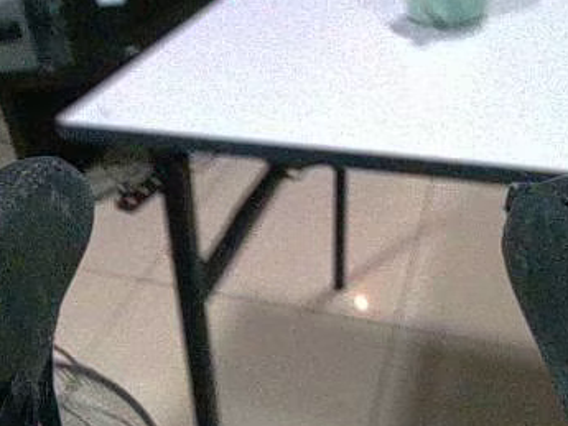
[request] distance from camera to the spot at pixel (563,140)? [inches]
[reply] 17.8 inches
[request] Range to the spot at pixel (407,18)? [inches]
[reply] 26.2 inches
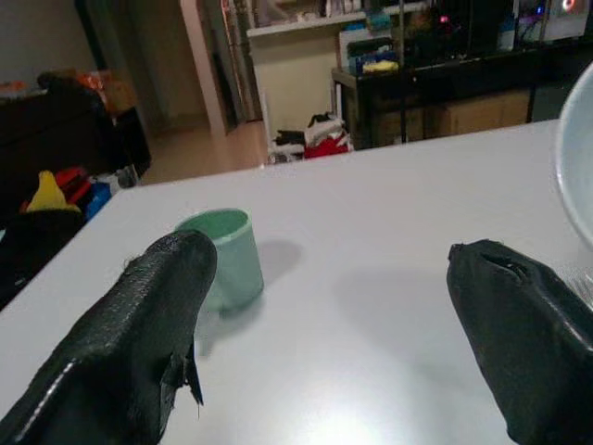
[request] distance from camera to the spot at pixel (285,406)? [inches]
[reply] 10.9 inches
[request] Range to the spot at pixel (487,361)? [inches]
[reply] 3.2 inches
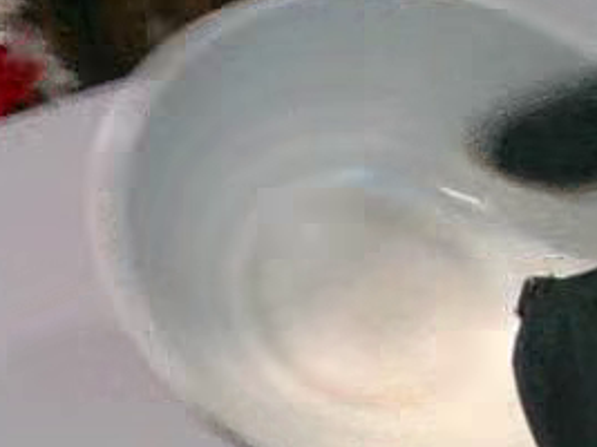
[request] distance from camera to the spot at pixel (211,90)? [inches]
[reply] 11.0 inches
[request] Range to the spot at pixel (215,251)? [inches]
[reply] 11.0 inches
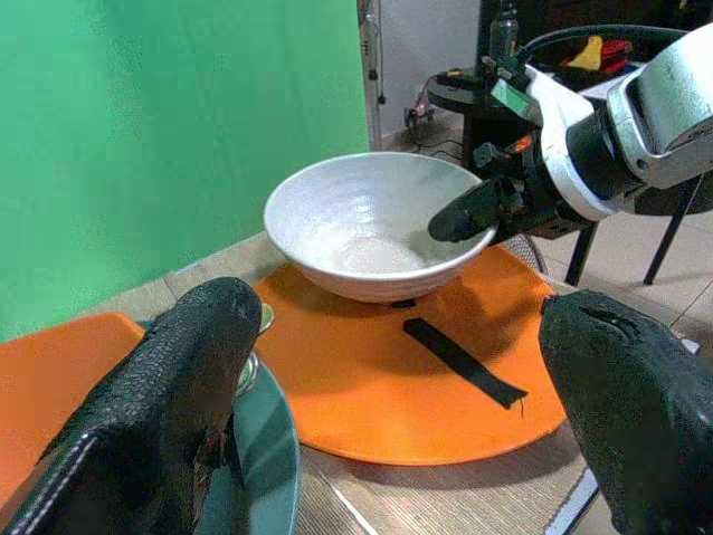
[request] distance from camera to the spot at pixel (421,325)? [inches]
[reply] 12.5 inches
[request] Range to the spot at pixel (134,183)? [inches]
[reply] 14.2 inches
